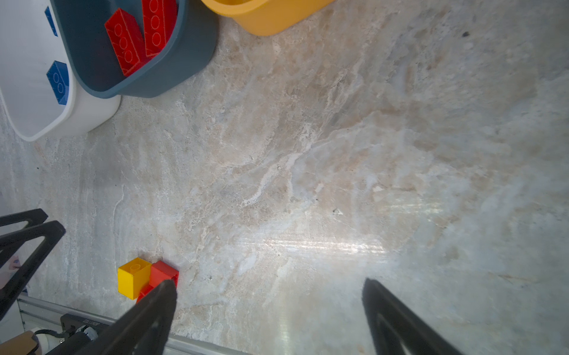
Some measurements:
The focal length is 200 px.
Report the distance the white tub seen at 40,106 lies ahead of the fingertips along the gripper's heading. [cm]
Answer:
26 cm.
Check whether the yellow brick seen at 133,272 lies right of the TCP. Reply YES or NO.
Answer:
NO.
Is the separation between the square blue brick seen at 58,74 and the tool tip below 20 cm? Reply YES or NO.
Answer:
NO.
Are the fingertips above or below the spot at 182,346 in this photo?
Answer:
Above.
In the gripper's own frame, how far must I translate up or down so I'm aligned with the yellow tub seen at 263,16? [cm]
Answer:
12 cm up.
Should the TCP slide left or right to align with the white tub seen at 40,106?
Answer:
Left.
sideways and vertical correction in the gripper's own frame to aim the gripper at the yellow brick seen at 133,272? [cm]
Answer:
19 cm to the left and 16 cm down.
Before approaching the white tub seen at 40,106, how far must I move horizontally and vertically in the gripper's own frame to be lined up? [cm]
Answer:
34 cm to the left and 4 cm up.
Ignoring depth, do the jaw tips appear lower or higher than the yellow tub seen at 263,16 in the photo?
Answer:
Lower.
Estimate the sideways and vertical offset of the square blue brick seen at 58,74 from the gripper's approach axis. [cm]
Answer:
31 cm to the left and 8 cm up.
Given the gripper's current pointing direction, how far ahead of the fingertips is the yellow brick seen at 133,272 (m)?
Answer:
0.14 m.
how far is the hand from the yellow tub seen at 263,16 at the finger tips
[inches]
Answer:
7 in.
